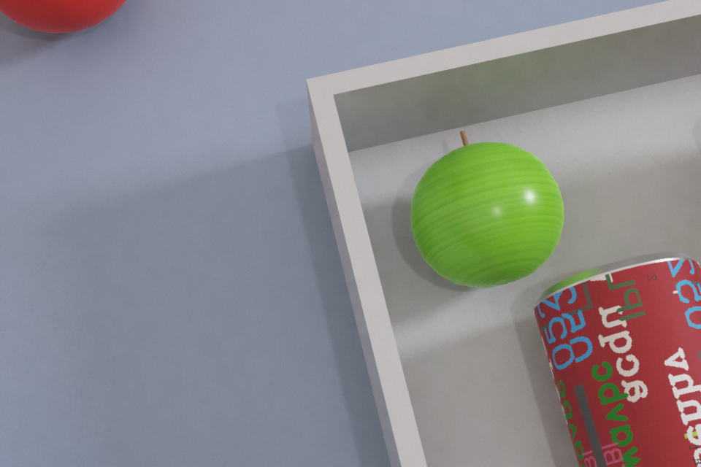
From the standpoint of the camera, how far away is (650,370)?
45.0cm

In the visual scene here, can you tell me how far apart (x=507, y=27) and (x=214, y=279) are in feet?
0.650

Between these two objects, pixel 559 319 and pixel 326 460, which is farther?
pixel 326 460

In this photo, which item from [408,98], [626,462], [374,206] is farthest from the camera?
[374,206]

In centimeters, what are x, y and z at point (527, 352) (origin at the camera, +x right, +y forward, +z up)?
(8.3, 52.7, -5.5)

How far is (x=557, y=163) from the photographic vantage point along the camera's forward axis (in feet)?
1.821

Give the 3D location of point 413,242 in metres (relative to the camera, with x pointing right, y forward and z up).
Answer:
(0.030, 0.543, -0.004)

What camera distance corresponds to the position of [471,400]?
0.521 metres

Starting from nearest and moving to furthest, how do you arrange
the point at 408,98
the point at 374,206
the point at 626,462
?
the point at 626,462 → the point at 408,98 → the point at 374,206

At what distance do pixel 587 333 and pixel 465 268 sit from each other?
0.060 meters

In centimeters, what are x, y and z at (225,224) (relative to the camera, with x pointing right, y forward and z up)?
(-6.1, 55.0, 0.4)

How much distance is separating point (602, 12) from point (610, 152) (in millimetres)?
78

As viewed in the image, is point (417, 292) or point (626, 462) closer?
point (626, 462)

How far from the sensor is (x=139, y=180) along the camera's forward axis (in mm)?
557

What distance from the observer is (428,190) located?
493mm

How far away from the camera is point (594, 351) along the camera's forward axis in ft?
1.514

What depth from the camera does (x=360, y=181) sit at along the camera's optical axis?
553 millimetres

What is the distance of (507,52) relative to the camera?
0.494 meters

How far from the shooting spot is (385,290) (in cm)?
53.6

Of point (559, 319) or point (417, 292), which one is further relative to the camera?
point (417, 292)

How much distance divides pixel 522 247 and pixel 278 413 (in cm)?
13.8

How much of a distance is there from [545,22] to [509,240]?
155 mm

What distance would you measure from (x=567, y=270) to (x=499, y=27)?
13.3 cm
